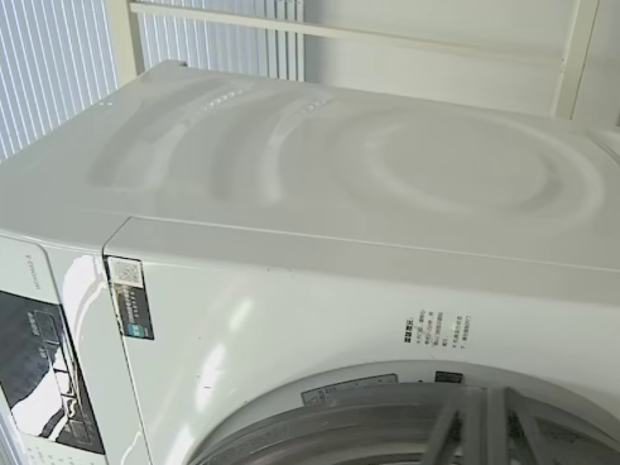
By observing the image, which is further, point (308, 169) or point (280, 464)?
point (308, 169)

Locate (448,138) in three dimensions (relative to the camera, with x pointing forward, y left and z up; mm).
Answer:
(656, -145, 100)

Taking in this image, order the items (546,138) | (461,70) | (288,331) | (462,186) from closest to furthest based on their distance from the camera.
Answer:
(288,331) < (462,186) < (546,138) < (461,70)

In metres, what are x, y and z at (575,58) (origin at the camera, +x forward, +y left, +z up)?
(1.072, -0.467, 0.316)

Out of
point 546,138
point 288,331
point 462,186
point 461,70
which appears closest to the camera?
point 288,331

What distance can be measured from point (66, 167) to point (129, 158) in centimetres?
4.9

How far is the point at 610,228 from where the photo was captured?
478 millimetres

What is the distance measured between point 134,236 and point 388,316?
18.5cm

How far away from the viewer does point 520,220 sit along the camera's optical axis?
491mm

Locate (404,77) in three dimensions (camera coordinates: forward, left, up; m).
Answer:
(1.257, -0.187, 0.305)

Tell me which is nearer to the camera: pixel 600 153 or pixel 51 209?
pixel 51 209

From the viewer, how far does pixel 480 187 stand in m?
0.544

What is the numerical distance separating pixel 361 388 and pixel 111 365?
20.2 centimetres

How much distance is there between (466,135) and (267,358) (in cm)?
34.0

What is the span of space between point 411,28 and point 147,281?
898mm

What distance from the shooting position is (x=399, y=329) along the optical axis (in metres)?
0.432

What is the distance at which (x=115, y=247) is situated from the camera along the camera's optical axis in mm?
463

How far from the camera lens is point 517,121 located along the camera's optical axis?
27.84 inches

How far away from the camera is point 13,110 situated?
59.52 inches

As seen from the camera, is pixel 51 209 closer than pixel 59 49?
Yes

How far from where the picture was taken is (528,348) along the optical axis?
1.364 ft

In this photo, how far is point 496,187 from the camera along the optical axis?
54.5 centimetres

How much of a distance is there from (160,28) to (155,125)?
750mm
